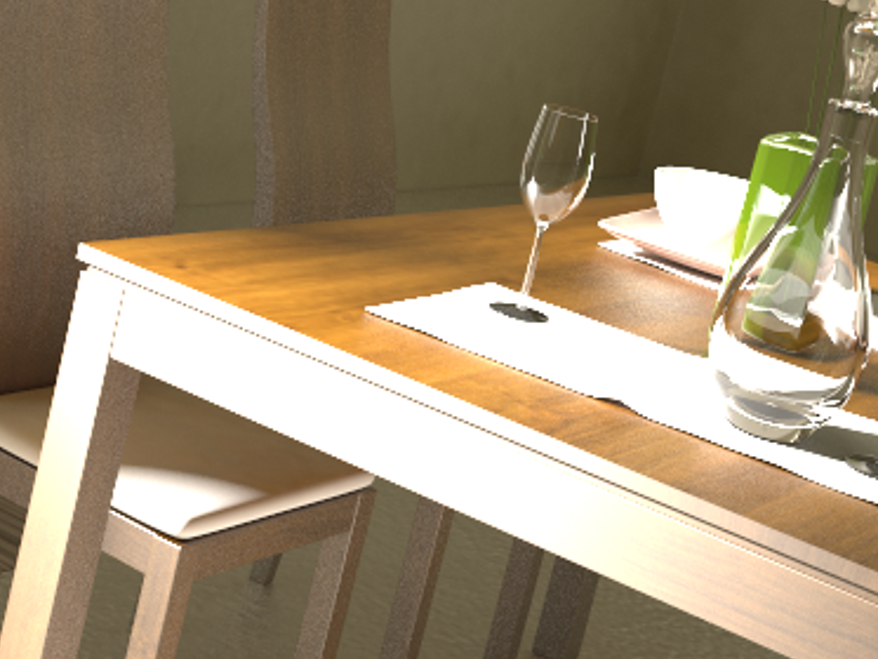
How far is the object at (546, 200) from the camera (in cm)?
228.7
